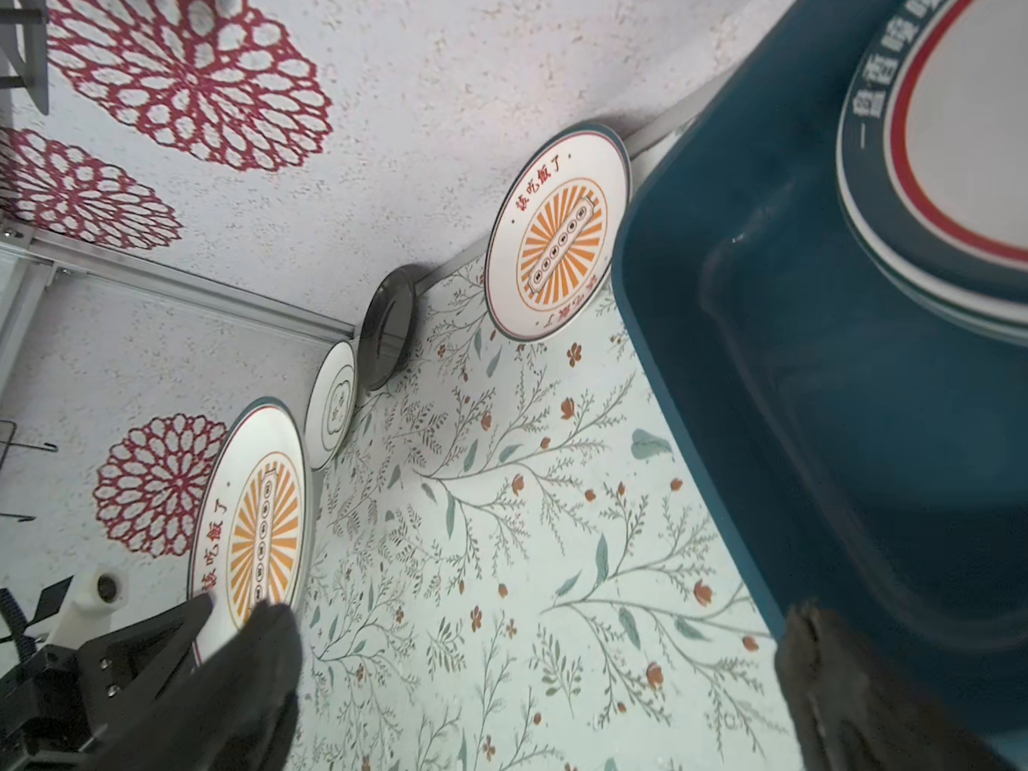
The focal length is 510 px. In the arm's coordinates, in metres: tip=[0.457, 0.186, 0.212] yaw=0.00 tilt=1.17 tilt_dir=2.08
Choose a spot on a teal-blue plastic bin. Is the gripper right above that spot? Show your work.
Teal-blue plastic bin: pixel (931, 456)
Spot straight below the gripper: (882, 623)
Offset right in the image ≈ 0.032 m
Offset up in the image ≈ 0.058 m
Image right, in the arm's axes = (cos(yaw), sin(yaw)) = (cos(0.00), sin(0.00)) = (1.000, 0.000)
Image up, in the arm's axes = (-sin(yaw), cos(yaw)) = (0.000, 1.000)
Move = offset right × image right + offset up × image up = 0.032 × (1.000, 0.000) + 0.058 × (0.000, 1.000) = (0.032, 0.058) m
New position = tip + move = (0.457, 0.186) + (0.032, 0.058) = (0.489, 0.244) m
Distance to move = √(0.032² + 0.058²) = 0.066 m
Lined up (within 0.02 m)? 0.066 ≥ 0.02, so no
